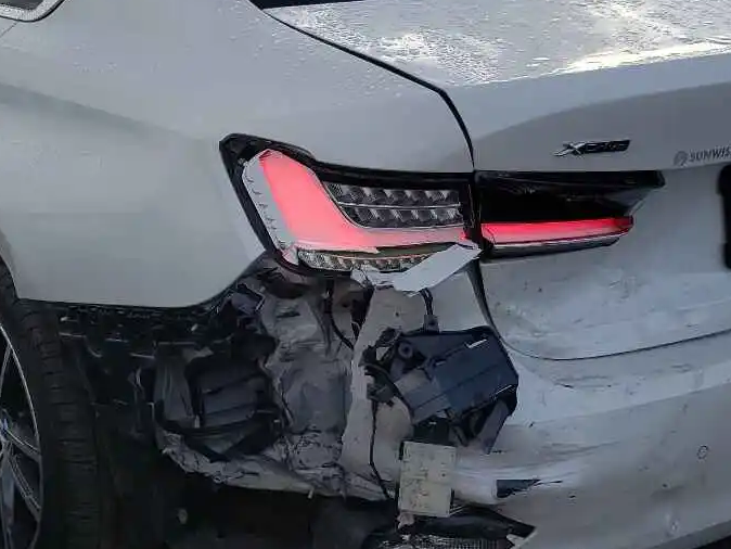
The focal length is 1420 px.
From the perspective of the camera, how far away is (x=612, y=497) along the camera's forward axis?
232cm

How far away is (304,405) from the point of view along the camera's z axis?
235 centimetres

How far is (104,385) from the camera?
2601 millimetres

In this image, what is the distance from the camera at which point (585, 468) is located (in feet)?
7.45

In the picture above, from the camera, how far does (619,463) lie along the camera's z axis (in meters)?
2.30

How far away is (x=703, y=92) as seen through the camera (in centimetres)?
232

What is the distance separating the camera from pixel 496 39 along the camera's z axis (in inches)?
96.1

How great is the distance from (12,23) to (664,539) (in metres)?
1.61

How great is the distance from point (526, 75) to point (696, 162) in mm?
320

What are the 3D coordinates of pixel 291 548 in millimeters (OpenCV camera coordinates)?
(-127, 463, 2418)

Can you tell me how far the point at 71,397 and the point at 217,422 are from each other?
1.18 ft

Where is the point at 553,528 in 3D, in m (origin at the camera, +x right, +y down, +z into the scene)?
(0.30, 0.40, 2.29)

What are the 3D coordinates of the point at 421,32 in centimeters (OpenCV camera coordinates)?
(10, -42, 246)

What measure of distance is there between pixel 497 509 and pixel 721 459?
425mm

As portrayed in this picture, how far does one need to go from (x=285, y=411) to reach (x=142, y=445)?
0.37 meters

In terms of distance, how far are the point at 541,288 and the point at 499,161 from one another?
0.79 feet

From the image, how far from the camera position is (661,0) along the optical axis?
2.78 meters

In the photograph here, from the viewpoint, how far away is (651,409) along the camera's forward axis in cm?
232
